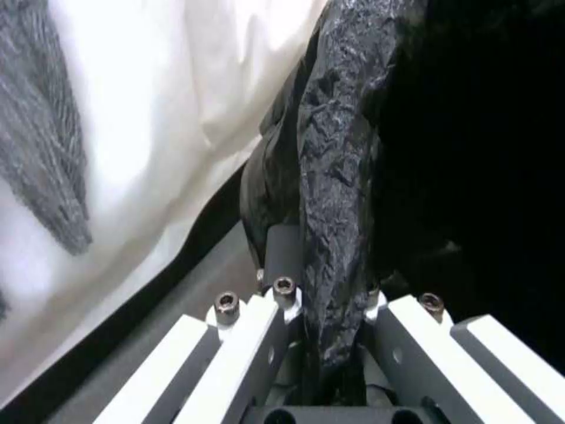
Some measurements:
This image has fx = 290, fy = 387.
(1) Pick the nearer of the spot at pixel [150, 131] and the spot at pixel [87, 55].
Solution: the spot at pixel [87, 55]
(2) Is the separation between the spot at pixel [116, 80] and the camera under 9 cm? True or false?
Solution: false
(3) Tell me the distance from the viewpoint to the spot at pixel [67, 63]. A rough figure will do.
Solution: 17 cm
(4) how far away is the spot at pixel [19, 351] from the camera in this shot
A rough figure will do.
Solution: 18 cm
(5) Give me the depth of the spot at pixel [130, 259]. A rough figure will do.
Solution: 23 cm
